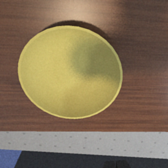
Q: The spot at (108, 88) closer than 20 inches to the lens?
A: Yes.
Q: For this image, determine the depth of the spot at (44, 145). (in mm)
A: 325 millimeters.
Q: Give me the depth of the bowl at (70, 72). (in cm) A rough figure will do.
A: 24 centimeters.
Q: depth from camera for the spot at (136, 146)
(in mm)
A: 321 millimeters.
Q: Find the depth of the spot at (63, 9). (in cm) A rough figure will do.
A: 20 centimeters.
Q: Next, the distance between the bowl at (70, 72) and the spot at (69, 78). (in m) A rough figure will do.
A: 0.01 meters.
